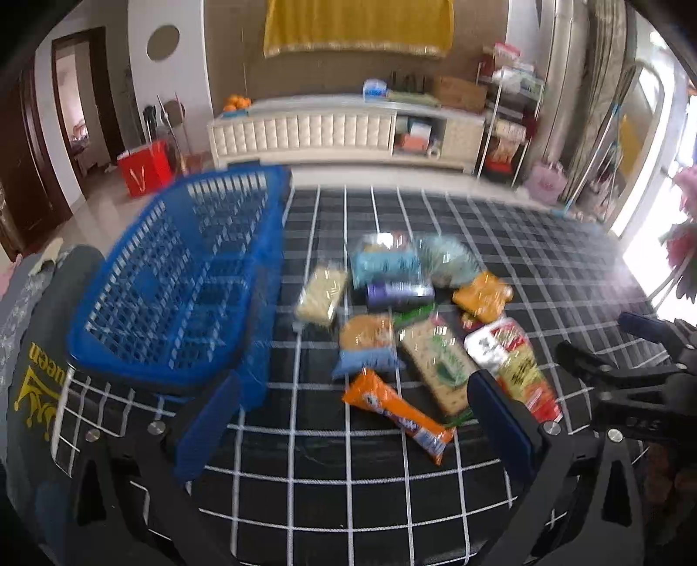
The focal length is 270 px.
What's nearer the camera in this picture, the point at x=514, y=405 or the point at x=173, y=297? The point at x=514, y=405.
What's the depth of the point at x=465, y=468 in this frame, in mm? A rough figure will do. Approximately 200 millimetres.
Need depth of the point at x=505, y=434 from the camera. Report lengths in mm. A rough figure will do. Approximately 75 millimetres.
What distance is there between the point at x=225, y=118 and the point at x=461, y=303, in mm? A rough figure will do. Approximately 1647 millimetres.
